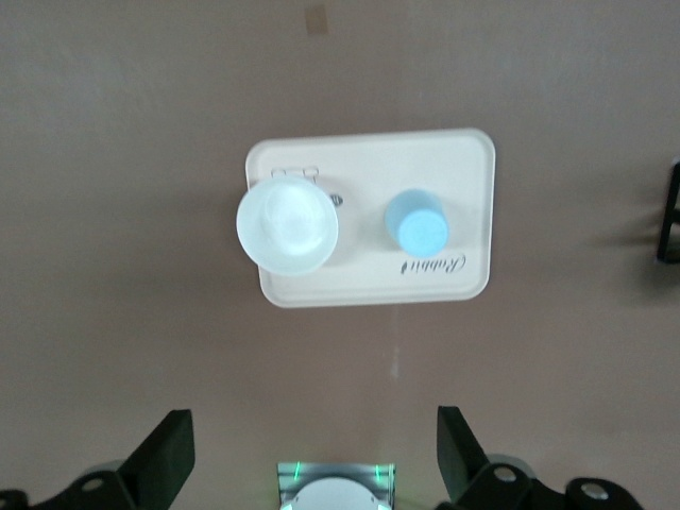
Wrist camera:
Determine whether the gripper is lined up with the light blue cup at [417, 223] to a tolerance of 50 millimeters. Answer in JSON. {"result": false}
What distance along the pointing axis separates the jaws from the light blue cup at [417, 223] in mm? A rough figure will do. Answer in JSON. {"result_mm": 281}
